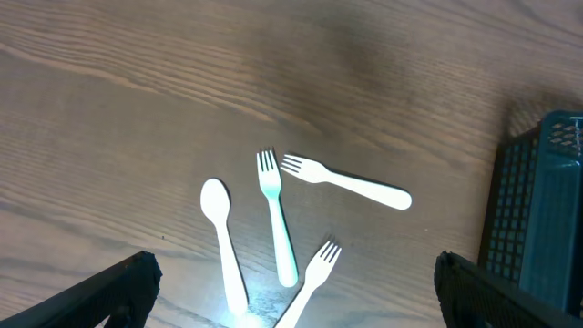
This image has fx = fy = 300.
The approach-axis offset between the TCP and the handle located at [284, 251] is 0.194 m.
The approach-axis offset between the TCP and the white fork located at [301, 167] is 0.253 m.
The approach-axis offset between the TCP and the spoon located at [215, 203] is 0.228 m.
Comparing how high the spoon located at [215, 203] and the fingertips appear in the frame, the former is higher.
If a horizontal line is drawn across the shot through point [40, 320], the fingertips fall above it.
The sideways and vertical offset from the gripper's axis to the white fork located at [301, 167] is 0.009 m right and 0.090 m down.
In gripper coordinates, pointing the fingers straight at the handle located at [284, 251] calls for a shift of 0.011 m left and 0.171 m down.
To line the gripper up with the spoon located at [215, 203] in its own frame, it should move 0.095 m left and 0.127 m down.
